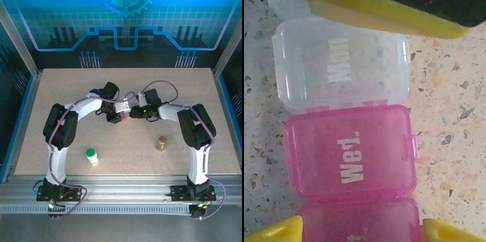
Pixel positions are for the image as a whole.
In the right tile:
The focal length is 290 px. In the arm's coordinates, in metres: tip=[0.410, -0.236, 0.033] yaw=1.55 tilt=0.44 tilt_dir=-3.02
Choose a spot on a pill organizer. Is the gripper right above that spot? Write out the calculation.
Pill organizer: at (348, 153)
Where the gripper would land: (363, 236)
Gap right in the image ≈ -0.004 m
Gap up in the image ≈ 0.028 m
Image right, in the arm's axes = (cos(yaw), sin(yaw)) = (cos(1.55), sin(1.55)) = (0.021, 1.000)
Image up, in the arm's axes = (-sin(yaw), cos(yaw)) = (-1.000, 0.021)
Move = gap right * image right + gap up * image up = -0.004 * (0.021, 1.000) + 0.028 * (-1.000, 0.021) = (-0.028, -0.003) m
Target = tip + move = (0.410, -0.236) + (-0.028, -0.003) = (0.382, -0.239) m
Distance to move = sqrt((-0.028)^2 + (-0.003)^2) = 0.028 m
Lined up (within 0.02 m)? 0.028 >= 0.02, so no
